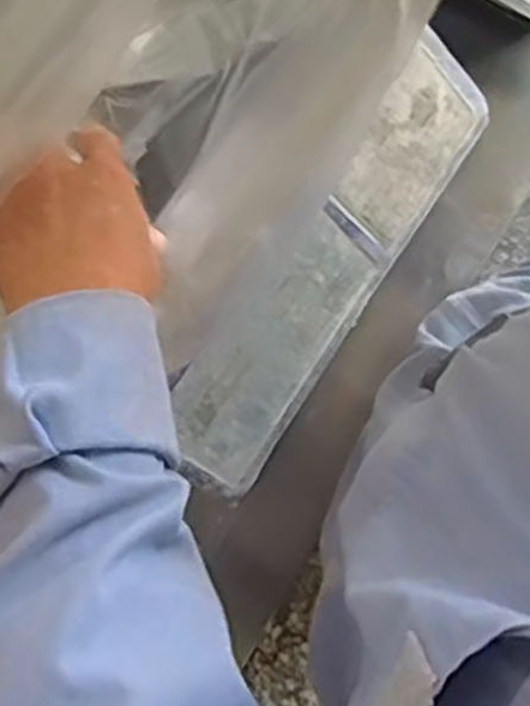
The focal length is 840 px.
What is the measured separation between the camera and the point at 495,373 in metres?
0.351

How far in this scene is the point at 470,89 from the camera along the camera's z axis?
584 millimetres

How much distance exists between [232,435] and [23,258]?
22.4cm

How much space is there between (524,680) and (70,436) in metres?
0.163

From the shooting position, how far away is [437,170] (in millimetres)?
582

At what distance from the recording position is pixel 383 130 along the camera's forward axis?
0.546 meters

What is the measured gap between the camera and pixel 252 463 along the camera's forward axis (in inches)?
22.27

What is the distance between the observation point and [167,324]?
50.8cm

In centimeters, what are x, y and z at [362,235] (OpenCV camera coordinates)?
(6.4, -7.9, 55.9)

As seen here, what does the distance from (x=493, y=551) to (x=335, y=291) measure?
0.301 metres

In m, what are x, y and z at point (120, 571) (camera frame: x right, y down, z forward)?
(-0.049, 0.070, 0.303)

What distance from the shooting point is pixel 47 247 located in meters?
0.359

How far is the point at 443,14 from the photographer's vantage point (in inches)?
27.00

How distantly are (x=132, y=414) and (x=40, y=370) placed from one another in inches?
1.52

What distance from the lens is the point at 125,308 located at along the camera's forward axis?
34.7 cm

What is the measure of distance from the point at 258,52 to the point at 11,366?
18.6cm

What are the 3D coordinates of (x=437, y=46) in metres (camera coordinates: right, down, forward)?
(0.119, -0.211, 0.558)
